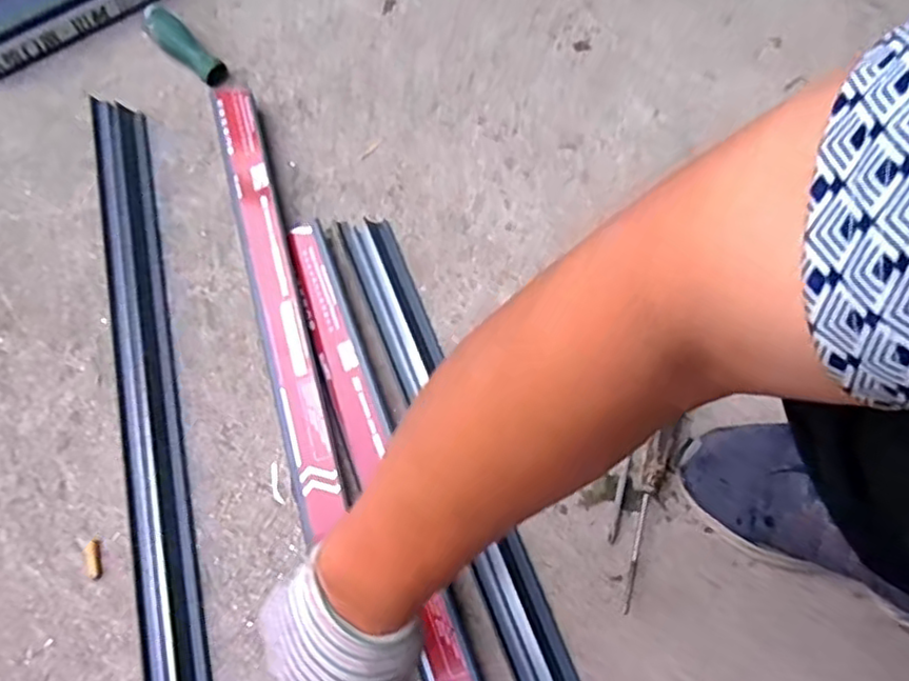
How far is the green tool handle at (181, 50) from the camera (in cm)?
70.9
